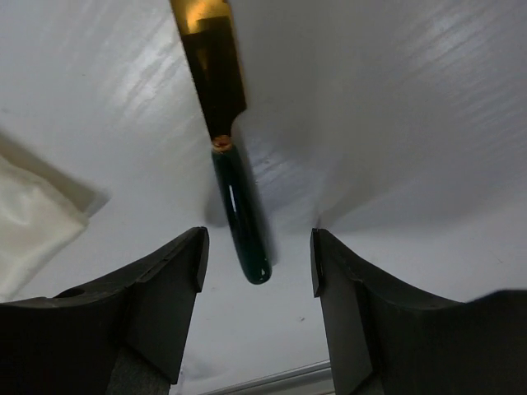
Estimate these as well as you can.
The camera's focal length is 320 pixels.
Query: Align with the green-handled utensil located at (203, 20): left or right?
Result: Left, that's it.
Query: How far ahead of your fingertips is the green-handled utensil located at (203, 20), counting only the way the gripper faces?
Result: About 1.9cm along the axis.
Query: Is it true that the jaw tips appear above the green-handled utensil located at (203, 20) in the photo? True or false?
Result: False.
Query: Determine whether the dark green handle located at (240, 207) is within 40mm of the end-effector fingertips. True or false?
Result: True.
